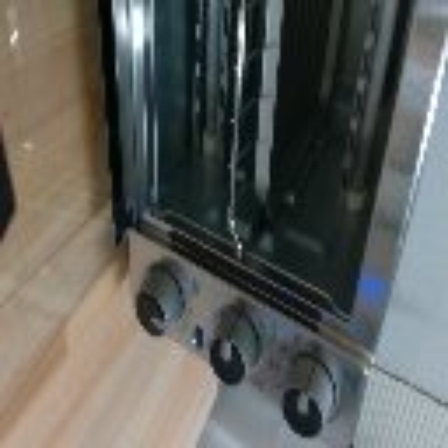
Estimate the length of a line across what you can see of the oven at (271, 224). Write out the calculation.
True span ≈ 20.1 cm
Edges: (117, 224), (404, 224)
Span in the image = 404 − 117 = 287 px
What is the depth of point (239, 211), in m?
0.351
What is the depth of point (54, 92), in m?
0.269
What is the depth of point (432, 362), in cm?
123.4
